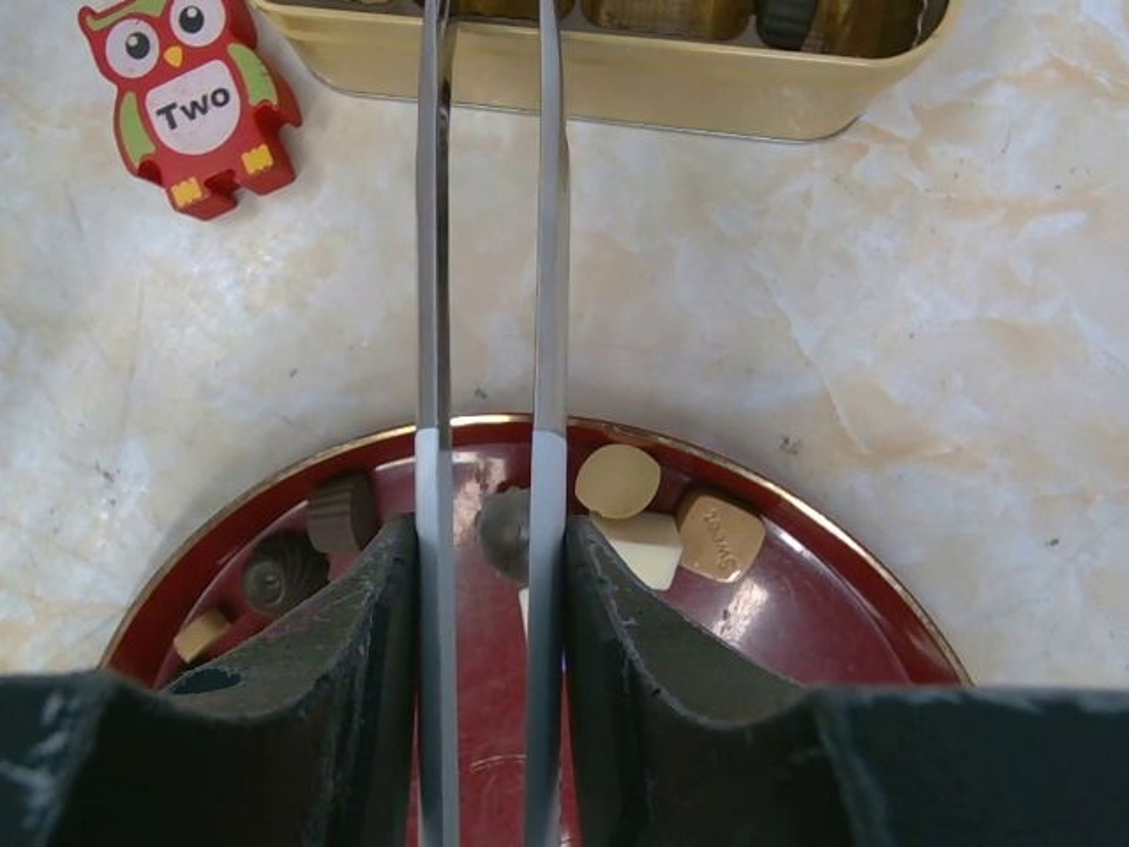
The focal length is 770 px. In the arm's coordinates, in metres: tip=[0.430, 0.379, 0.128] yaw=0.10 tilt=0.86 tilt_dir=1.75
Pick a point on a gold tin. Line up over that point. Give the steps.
Gold tin: pixel (651, 80)
Spot straight below the gripper: (525, 493)
Error right in the image: about 0.035 m
Error up in the image: about 0.113 m
Image right, in the arm's axes = (cos(yaw), sin(yaw)) = (cos(0.10), sin(0.10)) = (0.995, 0.100)
Image up, in the arm's axes = (-sin(yaw), cos(yaw)) = (-0.100, 0.995)
Move = error right * image right + error up * image up = 0.035 * (0.995, 0.100) + 0.113 * (-0.100, 0.995) = (0.024, 0.116) m
Goal = tip + move = (0.430, 0.379) + (0.024, 0.116) = (0.454, 0.495) m
Distance to move = sqrt(0.024^2 + 0.116^2) = 0.118 m
Lined up to begin with (within 0.02 m)? 0.118 >= 0.02, so no
